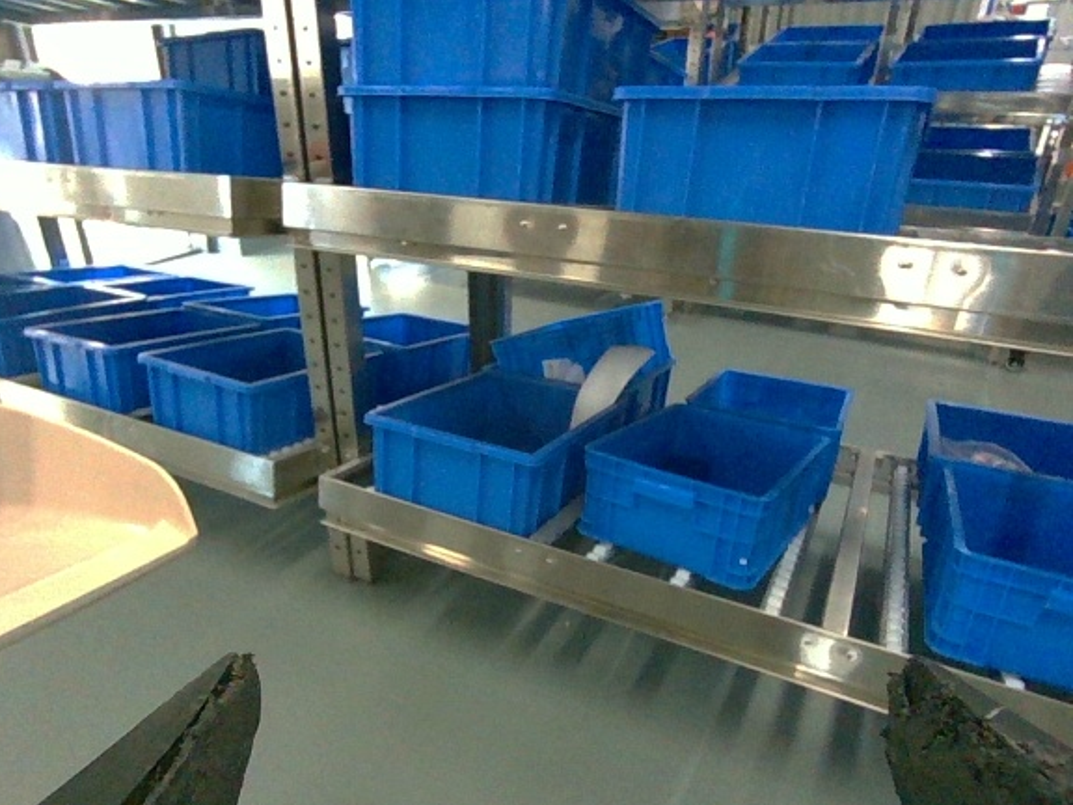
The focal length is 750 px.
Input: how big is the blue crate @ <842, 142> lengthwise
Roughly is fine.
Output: 0.33 m
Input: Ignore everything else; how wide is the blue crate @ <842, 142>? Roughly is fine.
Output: 0.15 m
